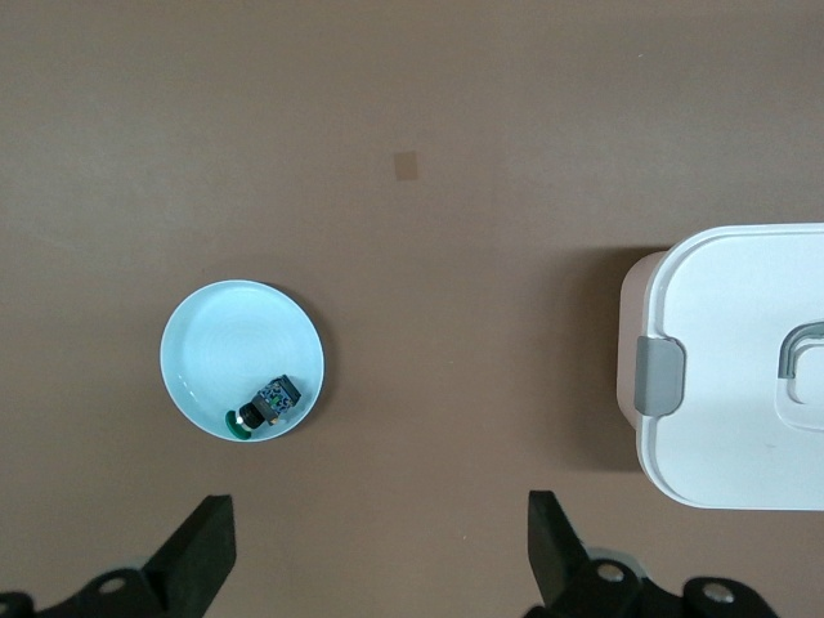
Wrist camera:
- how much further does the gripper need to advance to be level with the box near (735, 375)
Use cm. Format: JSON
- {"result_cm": 23.6}
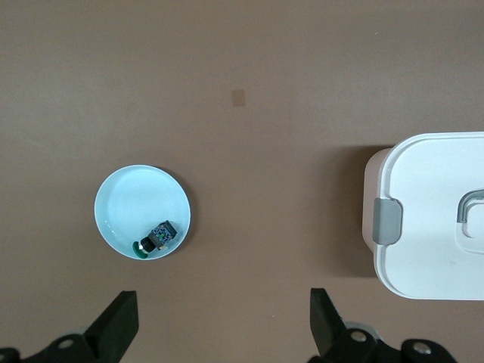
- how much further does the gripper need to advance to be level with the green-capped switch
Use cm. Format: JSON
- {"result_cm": 37.4}
